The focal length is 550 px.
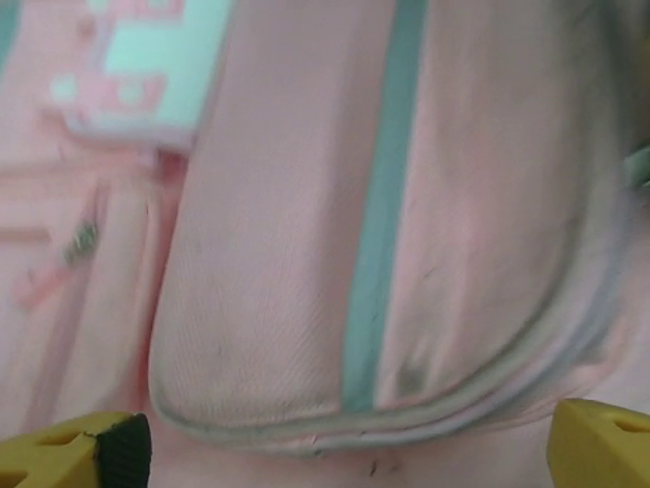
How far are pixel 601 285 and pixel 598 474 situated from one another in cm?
4.9

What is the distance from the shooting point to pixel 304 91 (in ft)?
0.646

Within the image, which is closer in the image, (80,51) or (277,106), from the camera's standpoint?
(277,106)

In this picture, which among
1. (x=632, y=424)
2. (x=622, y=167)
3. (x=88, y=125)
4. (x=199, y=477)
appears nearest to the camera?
(x=632, y=424)

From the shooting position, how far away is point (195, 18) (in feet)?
0.807

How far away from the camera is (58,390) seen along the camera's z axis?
18.9 centimetres

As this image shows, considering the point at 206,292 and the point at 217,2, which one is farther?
the point at 217,2

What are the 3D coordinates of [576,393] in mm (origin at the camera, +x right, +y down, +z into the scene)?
(60, 36, 130)

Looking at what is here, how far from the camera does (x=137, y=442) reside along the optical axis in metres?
0.093

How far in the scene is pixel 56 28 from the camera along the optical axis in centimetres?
26.8

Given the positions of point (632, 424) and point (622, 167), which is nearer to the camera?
point (632, 424)

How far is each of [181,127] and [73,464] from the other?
6.52 inches

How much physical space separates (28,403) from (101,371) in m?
0.032

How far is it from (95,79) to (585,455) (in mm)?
240

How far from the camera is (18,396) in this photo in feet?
0.639

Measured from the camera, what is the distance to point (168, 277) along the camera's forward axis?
0.621ft

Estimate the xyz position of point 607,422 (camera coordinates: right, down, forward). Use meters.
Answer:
(0.041, 0.026, 0.079)

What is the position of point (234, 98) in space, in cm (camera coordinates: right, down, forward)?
(-3.4, -5.5, 20.8)

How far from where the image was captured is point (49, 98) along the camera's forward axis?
248mm

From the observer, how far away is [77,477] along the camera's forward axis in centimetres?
7.4

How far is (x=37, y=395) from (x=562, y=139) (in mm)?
186

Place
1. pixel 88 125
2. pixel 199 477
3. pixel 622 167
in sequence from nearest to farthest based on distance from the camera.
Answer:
1. pixel 622 167
2. pixel 199 477
3. pixel 88 125

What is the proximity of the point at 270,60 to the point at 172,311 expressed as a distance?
0.101 metres
